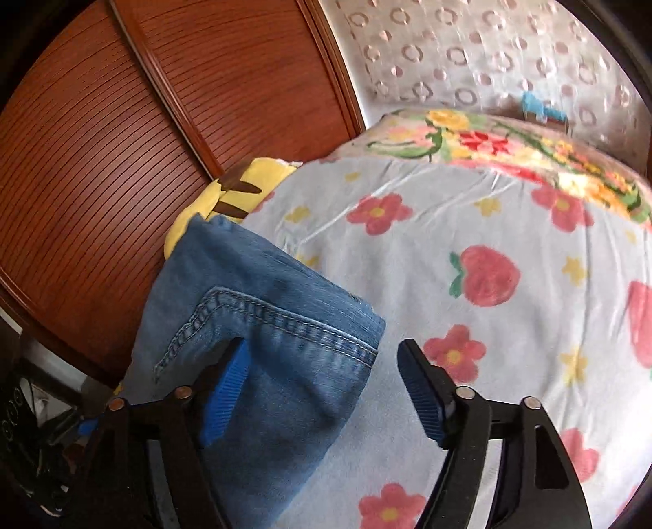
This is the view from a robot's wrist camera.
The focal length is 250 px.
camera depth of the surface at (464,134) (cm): 73
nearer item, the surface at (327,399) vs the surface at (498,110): surface at (327,399)
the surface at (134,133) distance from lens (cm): 37
